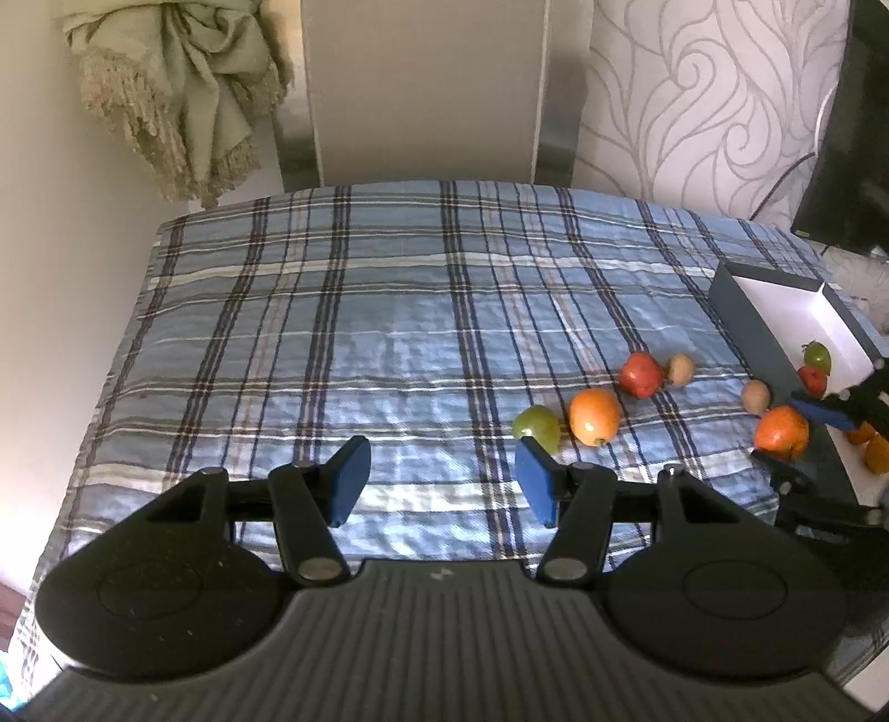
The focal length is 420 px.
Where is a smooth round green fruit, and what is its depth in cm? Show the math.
Pixel: (538, 422)
Edges: (516, 417), (560, 435)
Apparent size = √((560 - 516)² + (435 - 417)²) = 48 px
Real size ≈ 2.7 cm
Distance from the camera = focal length · real size / apparent size = 420 · 2.7 / 48 = 23.6 cm
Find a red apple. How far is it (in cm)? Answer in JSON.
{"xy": [640, 377], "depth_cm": 24.5}
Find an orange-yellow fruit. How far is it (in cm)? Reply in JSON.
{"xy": [594, 415], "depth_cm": 22.3}
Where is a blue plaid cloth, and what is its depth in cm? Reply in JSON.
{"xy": [405, 317], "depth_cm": 31.2}
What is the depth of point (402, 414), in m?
0.250
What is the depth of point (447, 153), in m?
0.494
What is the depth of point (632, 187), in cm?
57.8
